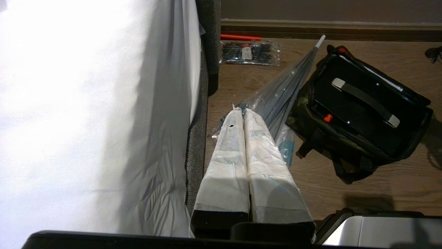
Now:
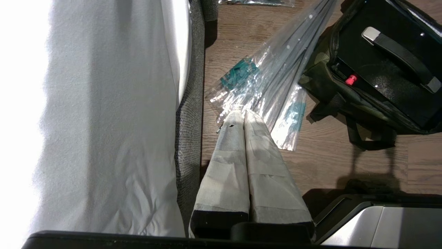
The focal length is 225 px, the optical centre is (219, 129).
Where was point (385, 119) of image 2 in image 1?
[359, 149]
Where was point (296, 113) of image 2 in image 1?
[286, 149]
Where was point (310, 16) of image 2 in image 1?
[292, 72]
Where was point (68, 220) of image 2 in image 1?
[139, 144]
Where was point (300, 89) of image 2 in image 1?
[289, 129]
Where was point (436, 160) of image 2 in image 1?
[417, 193]
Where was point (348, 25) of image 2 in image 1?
[320, 77]
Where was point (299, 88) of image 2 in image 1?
[288, 128]
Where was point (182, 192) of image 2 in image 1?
[188, 198]
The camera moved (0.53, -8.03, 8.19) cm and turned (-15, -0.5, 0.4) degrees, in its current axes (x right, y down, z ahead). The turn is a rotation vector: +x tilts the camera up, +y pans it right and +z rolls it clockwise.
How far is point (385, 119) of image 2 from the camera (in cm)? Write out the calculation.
In image 1: (359, 149)
Lens distortion: small
Without the rotation = (359, 149) rotated by (15, 0.5, -0.4) degrees = (363, 89)
Parallax in y = 89 - 119 = -30 px
Pixels from centre = 89 - 129 = -40 px
Depth = (focal length × move down - pixels from centre × move ahead) / parallax = (225 × (-8.03) - (-40) × 8.19) / (-30) = (-1806.75 - (-327.6)) / (-30) = -1479.15 / (-30) = 49.3 cm
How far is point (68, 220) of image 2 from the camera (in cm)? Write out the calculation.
In image 1: (139, 144)
Lens distortion: small
Without the rotation = (139, 144) rotated by (15, 0.5, -0.4) degrees = (140, 85)
Parallax in y = 85 - 220 = -135 px
Pixels from centre = 85 - 129 = -44 px
Depth = (focal length × move down - pixels from centre × move ahead) / parallax = (225 × (-8.03) - (-44) × 8.19) / (-135) = (-1806.75 - (-360.36)) / (-135) = -1446.39 / (-135) = 10.7 cm
